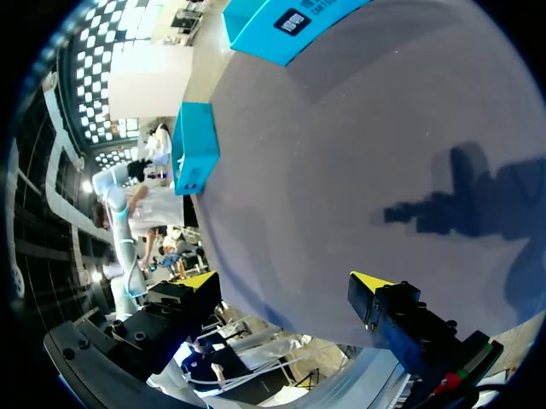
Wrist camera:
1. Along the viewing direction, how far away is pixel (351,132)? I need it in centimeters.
25.0 cm
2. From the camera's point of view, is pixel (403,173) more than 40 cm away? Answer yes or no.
No
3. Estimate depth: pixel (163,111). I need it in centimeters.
455.1 cm
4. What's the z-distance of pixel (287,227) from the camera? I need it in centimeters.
39.9 cm
